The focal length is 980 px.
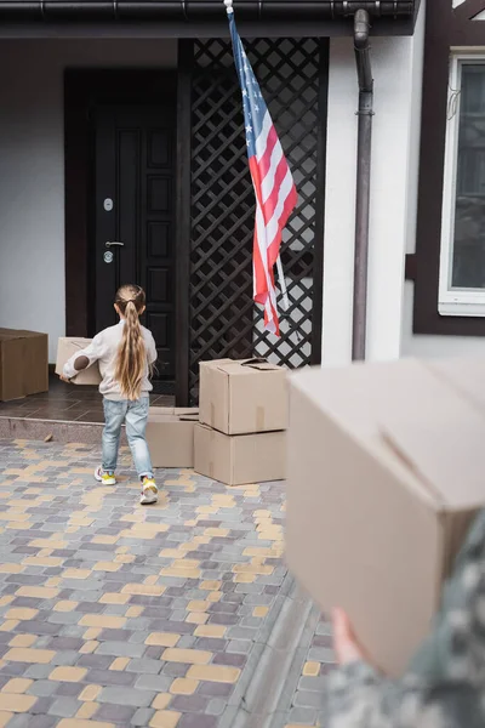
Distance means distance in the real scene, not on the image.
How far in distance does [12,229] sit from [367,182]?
4083mm

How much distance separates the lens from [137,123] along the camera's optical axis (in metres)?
9.10

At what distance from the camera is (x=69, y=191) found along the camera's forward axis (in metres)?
9.26

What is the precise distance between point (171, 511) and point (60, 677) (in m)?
2.20

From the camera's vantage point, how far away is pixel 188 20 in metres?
6.71

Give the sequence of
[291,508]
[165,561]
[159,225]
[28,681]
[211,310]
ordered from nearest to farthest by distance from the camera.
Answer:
[291,508]
[28,681]
[165,561]
[211,310]
[159,225]

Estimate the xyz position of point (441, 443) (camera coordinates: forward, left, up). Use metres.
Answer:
(1.34, -0.27, -0.11)

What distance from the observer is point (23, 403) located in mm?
8227

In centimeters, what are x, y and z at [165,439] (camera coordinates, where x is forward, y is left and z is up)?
(683, 54, -53)

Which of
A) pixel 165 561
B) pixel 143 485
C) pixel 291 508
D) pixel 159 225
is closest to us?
pixel 291 508

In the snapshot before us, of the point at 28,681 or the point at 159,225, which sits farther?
the point at 159,225

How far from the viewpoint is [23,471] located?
6.80 metres

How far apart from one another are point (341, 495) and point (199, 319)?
6061 millimetres

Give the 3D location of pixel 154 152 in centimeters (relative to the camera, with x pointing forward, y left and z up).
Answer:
(911, 82, 198)

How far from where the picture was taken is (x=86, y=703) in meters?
3.59

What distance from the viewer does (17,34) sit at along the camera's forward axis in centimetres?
695

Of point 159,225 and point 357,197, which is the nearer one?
point 357,197

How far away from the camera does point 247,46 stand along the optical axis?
7.27 m

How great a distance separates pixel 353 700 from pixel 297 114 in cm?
634

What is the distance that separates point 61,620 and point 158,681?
0.75 m

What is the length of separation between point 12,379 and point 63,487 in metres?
2.14

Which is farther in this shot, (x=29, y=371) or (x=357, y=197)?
(x=29, y=371)

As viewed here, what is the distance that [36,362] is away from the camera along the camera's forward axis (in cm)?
858
